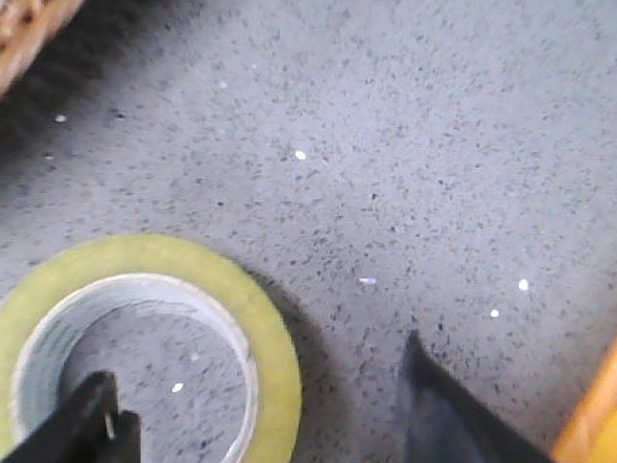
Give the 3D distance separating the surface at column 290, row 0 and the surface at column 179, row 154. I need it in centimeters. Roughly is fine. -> 9
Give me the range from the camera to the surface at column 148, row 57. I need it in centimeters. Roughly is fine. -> 31
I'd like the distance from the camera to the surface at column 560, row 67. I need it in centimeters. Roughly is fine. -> 33
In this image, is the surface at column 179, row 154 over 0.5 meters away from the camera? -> No.
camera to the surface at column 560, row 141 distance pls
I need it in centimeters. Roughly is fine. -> 32
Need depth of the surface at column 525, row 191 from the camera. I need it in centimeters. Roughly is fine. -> 31
